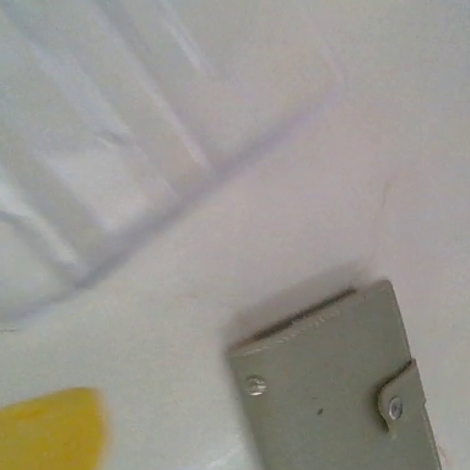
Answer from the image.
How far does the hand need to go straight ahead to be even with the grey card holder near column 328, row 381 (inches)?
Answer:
3.3in
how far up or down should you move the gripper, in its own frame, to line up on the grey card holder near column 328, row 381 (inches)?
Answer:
2.8in down
